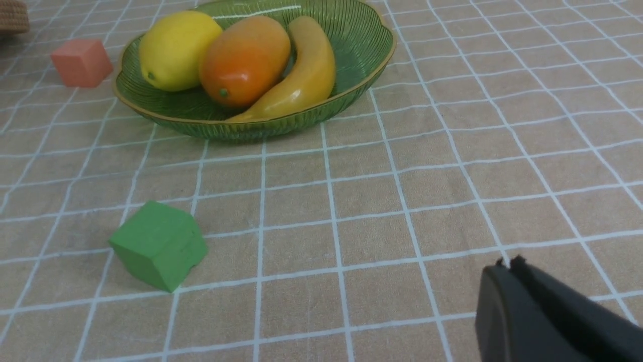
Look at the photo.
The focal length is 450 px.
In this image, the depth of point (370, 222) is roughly 11.7 in.
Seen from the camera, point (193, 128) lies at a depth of 13.3 in.
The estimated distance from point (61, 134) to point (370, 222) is 11.6 in.
